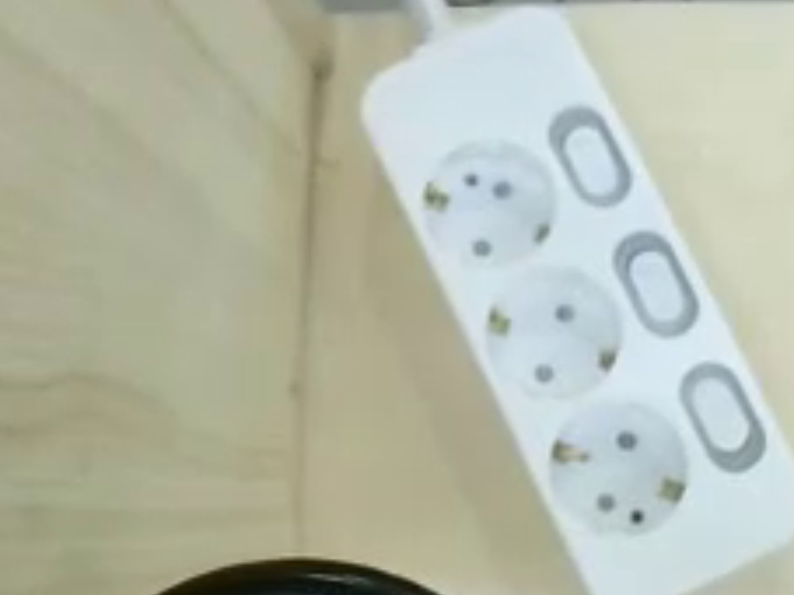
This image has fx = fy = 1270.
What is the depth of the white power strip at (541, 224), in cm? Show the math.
Real size ≈ 17.4 cm
Endpoints: (445, 31), (717, 576)
Size in the image = √((717 − 445)² + (576 − 31)²) = 609 px
Depth = focal length × real size / size in the image = 1270 × 17.4 / 609 = 36.3 cm
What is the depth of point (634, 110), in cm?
39.3
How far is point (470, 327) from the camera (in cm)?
35.1
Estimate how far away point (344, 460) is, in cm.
39.0
